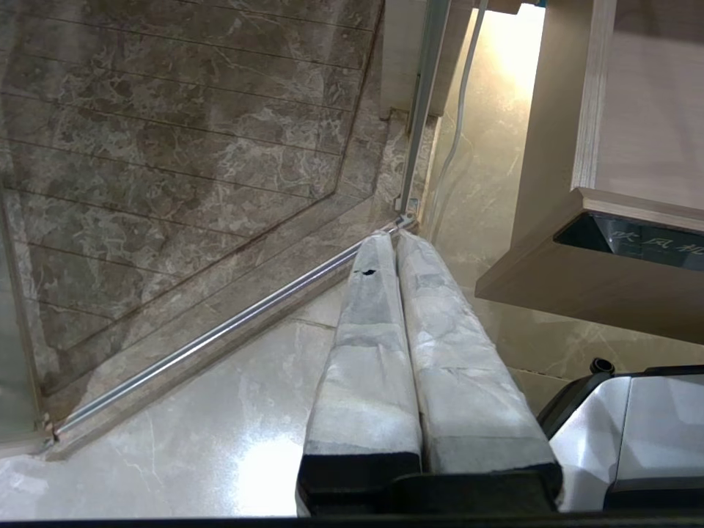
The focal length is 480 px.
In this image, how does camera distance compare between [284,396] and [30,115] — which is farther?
[30,115]

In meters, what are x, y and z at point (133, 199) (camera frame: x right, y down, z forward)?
(-0.243, -0.071, 0.541)

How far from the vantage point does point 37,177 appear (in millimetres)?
544

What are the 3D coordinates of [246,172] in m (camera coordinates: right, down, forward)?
(-0.120, -0.104, 0.556)

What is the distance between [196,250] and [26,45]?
340 mm

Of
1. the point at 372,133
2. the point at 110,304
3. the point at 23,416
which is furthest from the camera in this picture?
the point at 372,133

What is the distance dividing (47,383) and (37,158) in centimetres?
25.2

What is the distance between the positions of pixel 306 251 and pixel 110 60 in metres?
0.340

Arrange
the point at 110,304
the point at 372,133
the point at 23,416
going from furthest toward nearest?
the point at 372,133, the point at 110,304, the point at 23,416

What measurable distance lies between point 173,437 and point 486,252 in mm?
381

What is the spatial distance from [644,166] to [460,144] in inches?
9.50

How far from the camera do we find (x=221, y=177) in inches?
21.77

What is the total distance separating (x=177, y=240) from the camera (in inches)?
20.88

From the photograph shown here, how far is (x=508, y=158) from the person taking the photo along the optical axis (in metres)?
0.573

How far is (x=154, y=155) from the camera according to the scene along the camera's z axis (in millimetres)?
557

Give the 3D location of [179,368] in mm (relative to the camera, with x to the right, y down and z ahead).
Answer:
(-177, 106, 495)

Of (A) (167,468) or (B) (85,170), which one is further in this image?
(B) (85,170)

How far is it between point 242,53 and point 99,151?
20.6 cm

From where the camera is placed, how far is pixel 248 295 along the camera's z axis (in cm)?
51.5

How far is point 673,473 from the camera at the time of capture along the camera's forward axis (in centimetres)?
33.5

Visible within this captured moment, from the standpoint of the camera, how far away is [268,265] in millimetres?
527

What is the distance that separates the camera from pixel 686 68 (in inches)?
15.48

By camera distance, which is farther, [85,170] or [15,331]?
[85,170]
